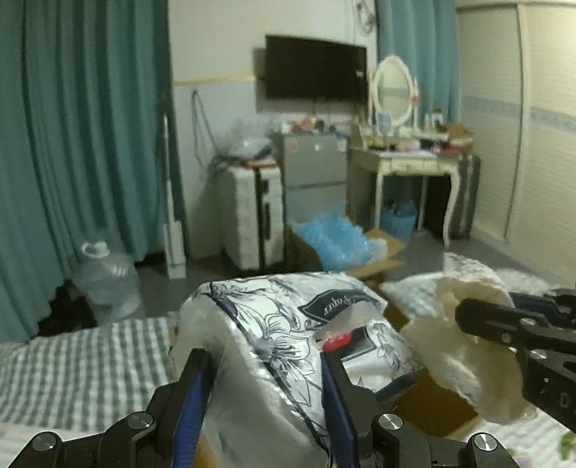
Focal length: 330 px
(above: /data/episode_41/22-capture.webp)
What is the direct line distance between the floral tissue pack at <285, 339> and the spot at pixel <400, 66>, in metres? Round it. 2.5 metres
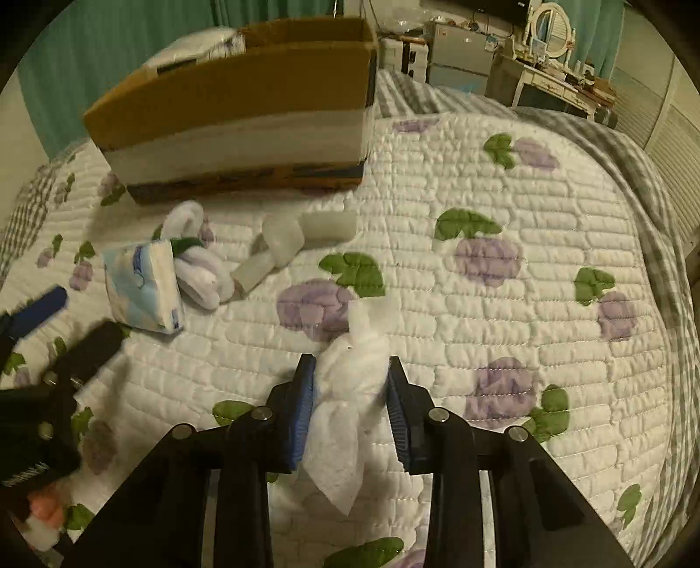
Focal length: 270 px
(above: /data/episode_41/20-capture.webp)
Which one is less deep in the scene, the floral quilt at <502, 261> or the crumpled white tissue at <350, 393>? the crumpled white tissue
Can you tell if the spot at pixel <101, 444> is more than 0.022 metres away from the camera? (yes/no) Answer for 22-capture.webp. yes
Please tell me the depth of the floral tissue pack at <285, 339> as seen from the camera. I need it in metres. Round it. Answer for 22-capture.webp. 0.1 metres
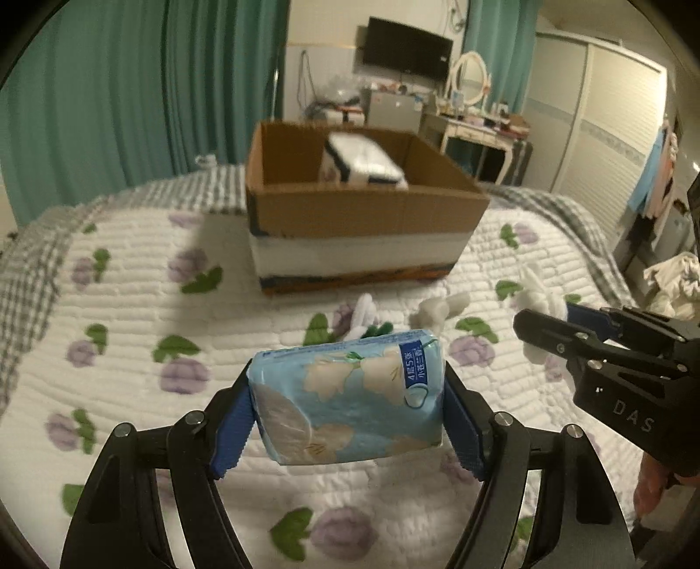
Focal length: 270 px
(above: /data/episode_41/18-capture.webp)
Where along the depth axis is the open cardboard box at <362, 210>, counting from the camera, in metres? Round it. 0.2 metres
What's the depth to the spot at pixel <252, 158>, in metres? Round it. 0.2 metres
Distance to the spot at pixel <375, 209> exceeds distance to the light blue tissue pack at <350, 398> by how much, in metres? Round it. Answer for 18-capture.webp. 0.1 metres
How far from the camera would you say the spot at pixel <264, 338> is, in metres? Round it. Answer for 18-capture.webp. 0.2 metres
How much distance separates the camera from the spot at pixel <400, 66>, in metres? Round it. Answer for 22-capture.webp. 2.1 metres
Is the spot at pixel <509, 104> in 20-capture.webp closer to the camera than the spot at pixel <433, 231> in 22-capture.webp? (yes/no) yes
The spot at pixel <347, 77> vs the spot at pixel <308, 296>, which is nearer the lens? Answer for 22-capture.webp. the spot at pixel <308, 296>
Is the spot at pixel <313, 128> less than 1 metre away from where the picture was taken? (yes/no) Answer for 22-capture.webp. no
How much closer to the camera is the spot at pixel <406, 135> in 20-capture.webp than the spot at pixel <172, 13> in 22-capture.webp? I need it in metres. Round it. 1.4 metres
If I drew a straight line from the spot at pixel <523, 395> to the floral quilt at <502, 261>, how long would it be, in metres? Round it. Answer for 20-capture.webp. 0.1 metres
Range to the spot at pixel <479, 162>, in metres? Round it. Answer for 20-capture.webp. 0.2 metres
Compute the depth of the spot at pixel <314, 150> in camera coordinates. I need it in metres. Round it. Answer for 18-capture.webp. 0.3 metres
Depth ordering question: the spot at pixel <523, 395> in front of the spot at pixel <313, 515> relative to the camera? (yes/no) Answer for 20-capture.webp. no
